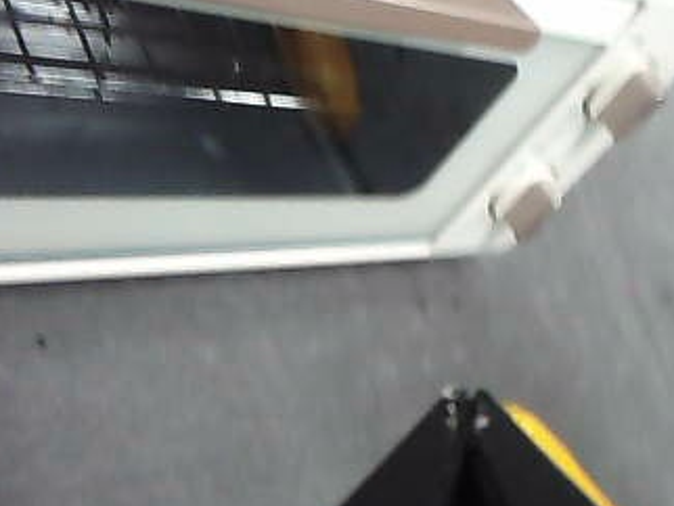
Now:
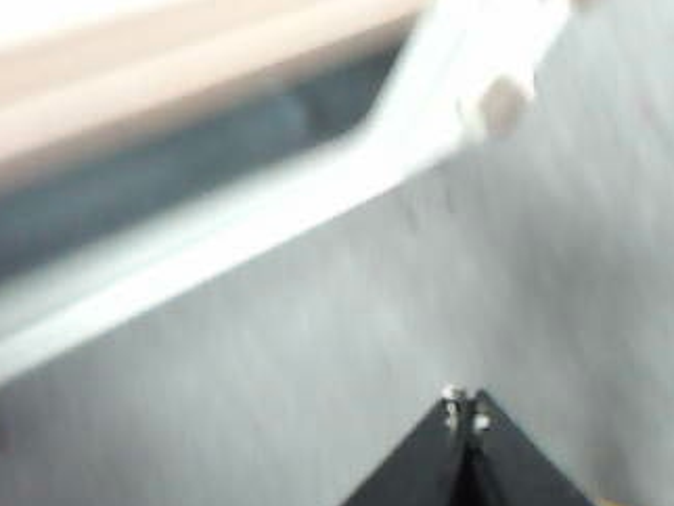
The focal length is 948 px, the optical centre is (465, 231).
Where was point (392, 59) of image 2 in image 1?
[467, 125]
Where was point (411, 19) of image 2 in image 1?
[515, 41]
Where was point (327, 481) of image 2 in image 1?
[309, 475]
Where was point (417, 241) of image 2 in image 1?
[425, 321]
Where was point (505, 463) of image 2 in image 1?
on the gripper
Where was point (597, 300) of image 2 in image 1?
[568, 419]
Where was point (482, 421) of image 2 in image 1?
on the gripper
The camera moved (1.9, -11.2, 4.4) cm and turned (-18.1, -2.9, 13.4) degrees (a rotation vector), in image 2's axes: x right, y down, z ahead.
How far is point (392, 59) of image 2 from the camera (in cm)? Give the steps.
Match in image 1: (467, 125)
Lens distortion: small
Without the rotation = (467, 125) rotated by (18.1, 2.9, -13.4) degrees = (453, -201)
Shift in y = -201 - 59 = -260 px
Pixels from centre = -201 - 231 = -432 px
Depth = (focal length · move down - pixels from centre · move ahead) / shift = (948 · (-11.2) - (-432) · 4.4) / (-260) = (-10617.6 - (-1900.8)) / (-260) = -8716.8 / (-260) = 33.5 cm
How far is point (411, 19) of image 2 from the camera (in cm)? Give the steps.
Match in image 1: (515, 41)
Lens distortion: small
Without the rotation = (515, 41) rotated by (18.1, 2.9, -13.4) degrees = (483, -316)
Shift in y = -316 - 19 = -335 px
Pixels from centre = -316 - 231 = -547 px
Depth = (focal length · move down - pixels from centre · move ahead) / shift = (948 · (-11.2) - (-547) · 4.4) / (-335) = (-10617.6 - (-2406.8)) / (-335) = -8210.8 / (-335) = 24.5 cm
